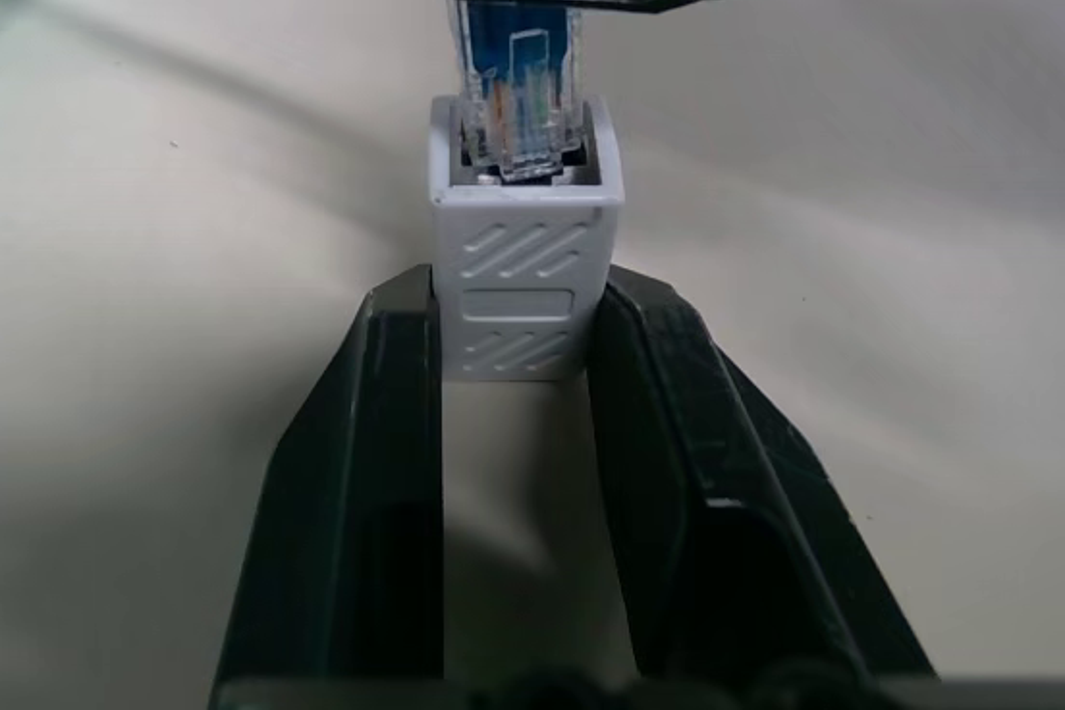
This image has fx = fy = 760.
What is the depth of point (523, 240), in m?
0.081
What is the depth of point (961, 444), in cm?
9.5
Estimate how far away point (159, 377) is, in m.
0.101
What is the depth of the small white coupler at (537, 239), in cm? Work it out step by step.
Physical span: about 1.9 cm
Edge pixels: (436, 239), (614, 239)
Span in the image = 614 - 436 = 178 px
Depth = focal length * physical span / span in the image = 760 * 1.9 / 178 = 8.1 cm
